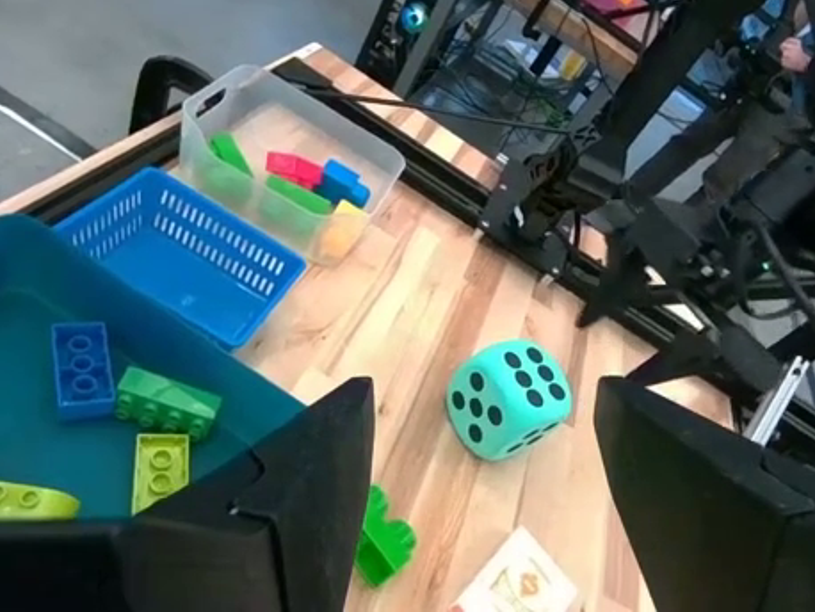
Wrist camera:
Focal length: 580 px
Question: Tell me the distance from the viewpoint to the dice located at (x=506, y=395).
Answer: The camera is 0.470m from the dice located at (x=506, y=395).

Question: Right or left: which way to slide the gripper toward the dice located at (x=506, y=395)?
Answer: Pretty sure it's right.

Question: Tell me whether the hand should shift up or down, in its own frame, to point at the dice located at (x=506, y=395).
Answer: To aim directly at the dice located at (x=506, y=395), the end effector must shift, in its own frame, down.

